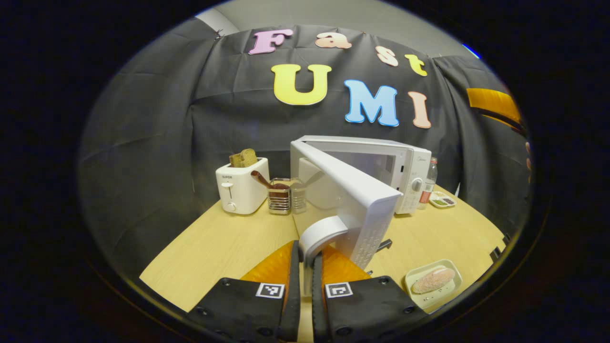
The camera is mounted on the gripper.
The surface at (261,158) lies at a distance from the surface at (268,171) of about 7 cm.
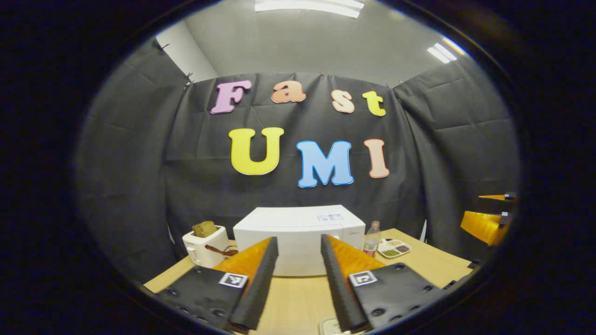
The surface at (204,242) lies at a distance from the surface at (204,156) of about 63 cm.
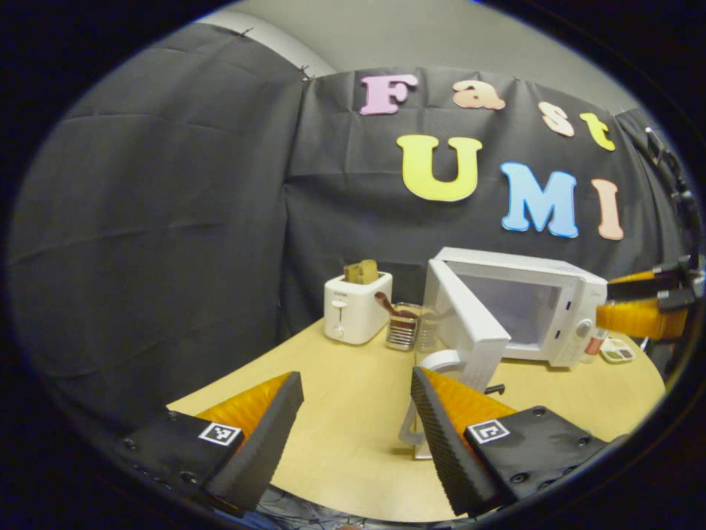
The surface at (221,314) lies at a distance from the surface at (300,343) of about 36 cm.
